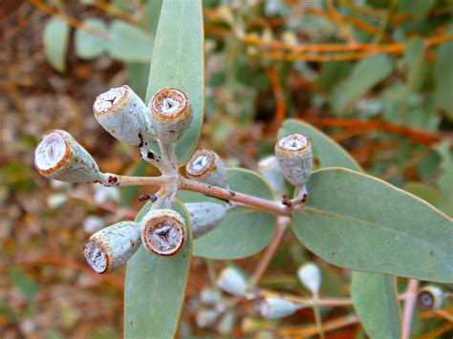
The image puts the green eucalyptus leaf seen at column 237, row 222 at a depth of 15.4 centimeters.
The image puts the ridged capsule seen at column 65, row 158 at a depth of 12.2 centimeters.
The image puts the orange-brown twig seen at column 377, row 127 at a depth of 24.9 centimeters.
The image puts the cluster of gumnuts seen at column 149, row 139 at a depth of 13.7 centimeters.
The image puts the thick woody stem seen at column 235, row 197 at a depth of 13.8 centimeters.
